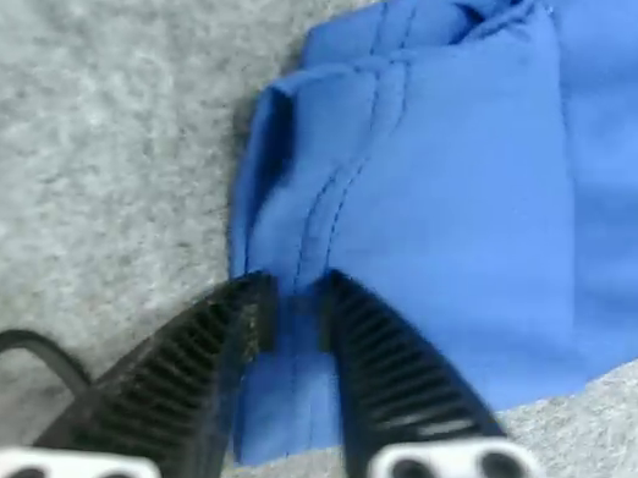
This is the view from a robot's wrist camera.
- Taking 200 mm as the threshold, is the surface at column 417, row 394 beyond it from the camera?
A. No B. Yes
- A. No
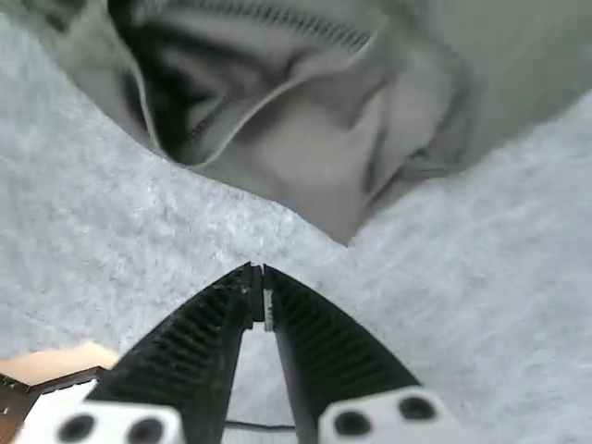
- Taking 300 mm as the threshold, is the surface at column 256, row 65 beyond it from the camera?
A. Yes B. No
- B. No
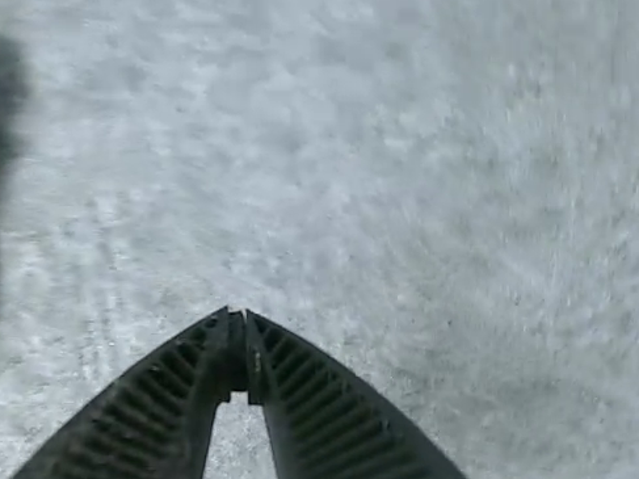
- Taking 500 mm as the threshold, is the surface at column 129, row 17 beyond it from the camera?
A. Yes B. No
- B. No
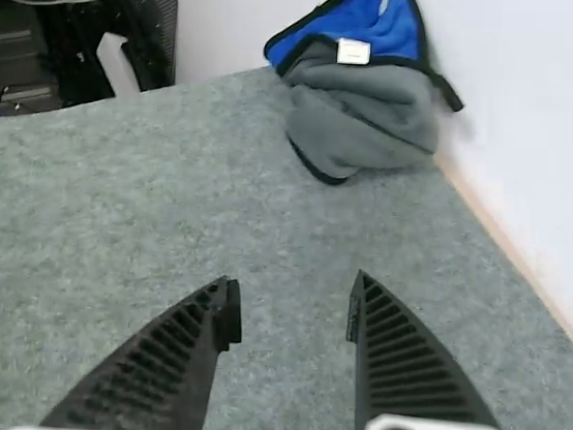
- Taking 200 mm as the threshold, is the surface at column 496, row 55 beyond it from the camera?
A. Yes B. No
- A. Yes
